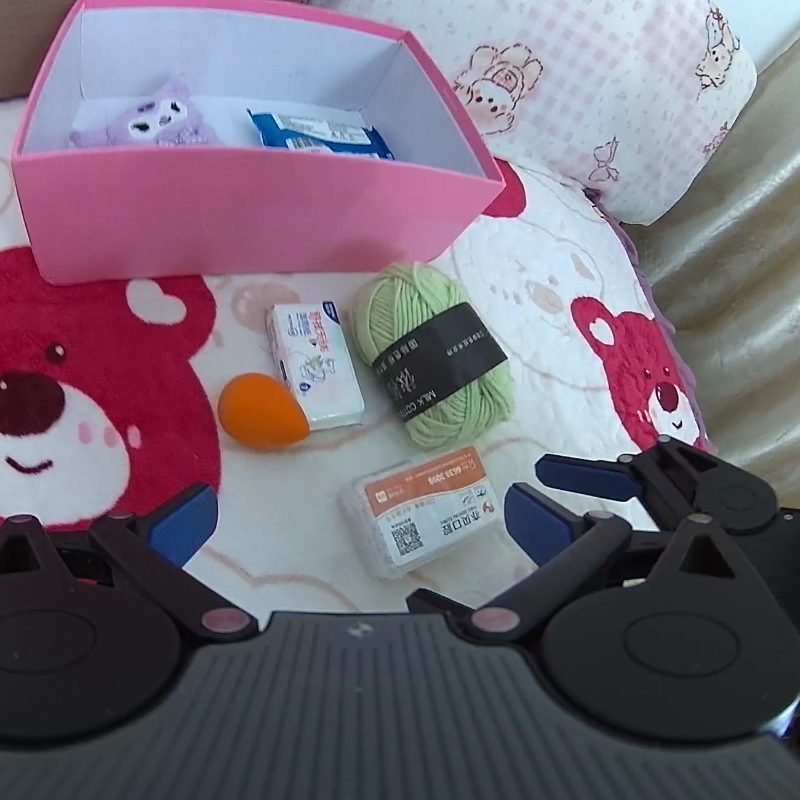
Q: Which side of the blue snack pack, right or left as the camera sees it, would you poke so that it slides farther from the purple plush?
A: left
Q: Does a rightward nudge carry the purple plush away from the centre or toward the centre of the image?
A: toward the centre
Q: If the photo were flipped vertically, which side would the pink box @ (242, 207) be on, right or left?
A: left
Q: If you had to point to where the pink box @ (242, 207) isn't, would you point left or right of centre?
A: right
